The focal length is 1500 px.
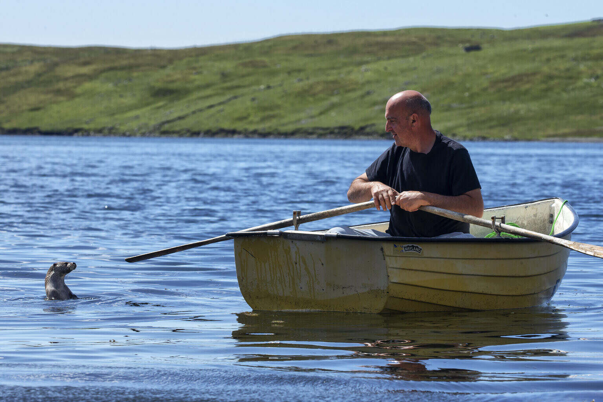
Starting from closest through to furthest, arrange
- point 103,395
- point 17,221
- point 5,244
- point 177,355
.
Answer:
point 103,395 < point 177,355 < point 5,244 < point 17,221

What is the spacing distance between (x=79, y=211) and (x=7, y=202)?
4842 millimetres

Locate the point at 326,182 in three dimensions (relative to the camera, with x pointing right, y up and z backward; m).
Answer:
(1.12, 0.84, -67.25)

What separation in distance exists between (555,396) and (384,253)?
18.3 ft

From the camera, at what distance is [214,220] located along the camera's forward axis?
123ft

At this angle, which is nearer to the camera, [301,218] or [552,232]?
[301,218]

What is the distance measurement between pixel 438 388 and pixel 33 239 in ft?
68.4

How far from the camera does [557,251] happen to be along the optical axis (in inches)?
685

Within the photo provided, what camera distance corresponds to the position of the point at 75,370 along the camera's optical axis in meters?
11.2

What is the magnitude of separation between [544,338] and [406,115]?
2810 millimetres

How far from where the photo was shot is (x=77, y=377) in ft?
35.3

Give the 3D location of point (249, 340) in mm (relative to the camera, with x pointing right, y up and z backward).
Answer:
(-487, -1308, -14055)

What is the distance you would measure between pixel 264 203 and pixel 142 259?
28.0 m

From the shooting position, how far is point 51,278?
62.5 feet

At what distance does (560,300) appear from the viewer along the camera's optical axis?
1917 centimetres

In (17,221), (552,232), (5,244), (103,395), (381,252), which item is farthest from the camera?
(17,221)

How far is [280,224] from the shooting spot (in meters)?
17.4

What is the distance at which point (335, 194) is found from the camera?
2128 inches

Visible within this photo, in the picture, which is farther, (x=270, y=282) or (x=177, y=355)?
(x=270, y=282)

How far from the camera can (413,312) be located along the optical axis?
16.4 m

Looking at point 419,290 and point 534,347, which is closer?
point 534,347

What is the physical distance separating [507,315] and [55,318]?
4.99 meters

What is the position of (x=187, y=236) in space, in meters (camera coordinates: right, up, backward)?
(-2.39, -0.75, -31.50)
